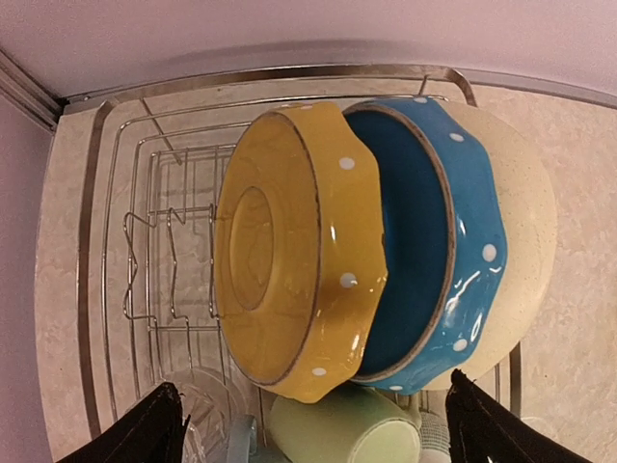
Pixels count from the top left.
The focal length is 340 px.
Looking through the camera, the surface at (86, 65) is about 13 inches away.
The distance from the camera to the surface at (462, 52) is 14 inches.
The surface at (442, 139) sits 6 inches from the camera.
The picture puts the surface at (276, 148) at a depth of 7 inches.
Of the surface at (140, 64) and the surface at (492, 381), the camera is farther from the surface at (140, 64).
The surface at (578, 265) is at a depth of 12 inches.
